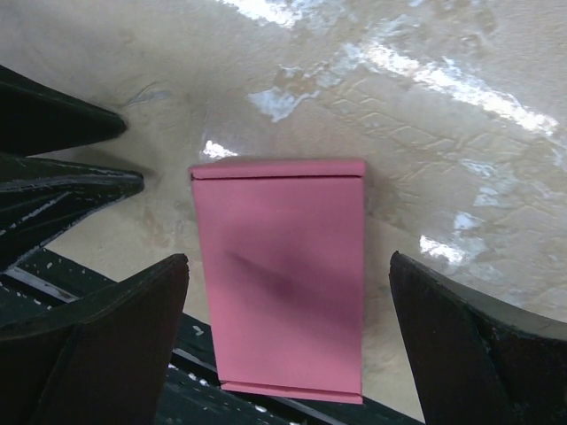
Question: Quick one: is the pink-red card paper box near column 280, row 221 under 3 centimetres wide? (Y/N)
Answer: N

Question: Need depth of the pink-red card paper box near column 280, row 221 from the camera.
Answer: About 16.5 centimetres

